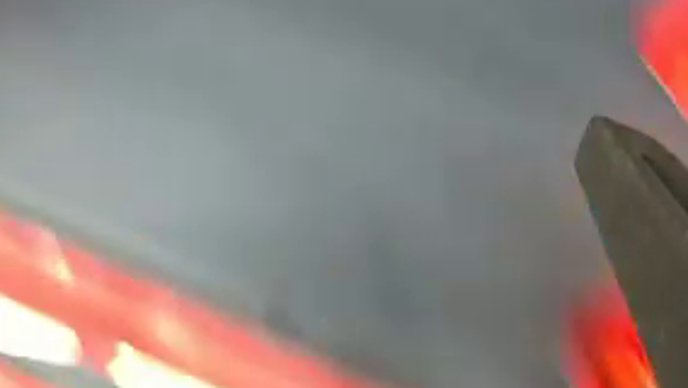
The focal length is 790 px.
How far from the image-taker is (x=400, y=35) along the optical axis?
326 millimetres

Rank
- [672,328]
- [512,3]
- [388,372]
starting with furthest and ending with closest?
[512,3] > [388,372] > [672,328]

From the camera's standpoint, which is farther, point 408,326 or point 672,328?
point 408,326

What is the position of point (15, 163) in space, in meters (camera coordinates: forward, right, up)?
(0.276, -0.120, 0.011)

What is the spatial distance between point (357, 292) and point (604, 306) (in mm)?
79

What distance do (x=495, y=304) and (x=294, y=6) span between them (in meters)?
0.141

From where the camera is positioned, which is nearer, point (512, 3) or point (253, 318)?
point (253, 318)

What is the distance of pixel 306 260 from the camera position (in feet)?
0.904

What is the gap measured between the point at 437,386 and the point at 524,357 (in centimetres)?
3.0

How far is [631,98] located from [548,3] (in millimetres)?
51

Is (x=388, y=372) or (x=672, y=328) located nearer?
(x=672, y=328)

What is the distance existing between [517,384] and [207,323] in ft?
0.334

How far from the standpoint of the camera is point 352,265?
10.90 inches

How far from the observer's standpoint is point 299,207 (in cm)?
28.4

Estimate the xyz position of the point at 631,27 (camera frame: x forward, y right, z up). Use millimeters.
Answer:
(341, 112, 66)

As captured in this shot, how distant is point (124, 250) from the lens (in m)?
0.270

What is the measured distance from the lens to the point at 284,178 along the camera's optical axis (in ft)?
0.948

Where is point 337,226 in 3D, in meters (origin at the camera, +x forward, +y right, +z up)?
(0.283, -0.004, -0.012)

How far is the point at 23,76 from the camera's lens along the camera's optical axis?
294 mm

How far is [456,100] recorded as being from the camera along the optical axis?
1.032 ft

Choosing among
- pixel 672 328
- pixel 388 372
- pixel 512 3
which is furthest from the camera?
pixel 512 3

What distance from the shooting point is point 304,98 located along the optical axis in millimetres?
306

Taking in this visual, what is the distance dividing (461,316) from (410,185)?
0.050m
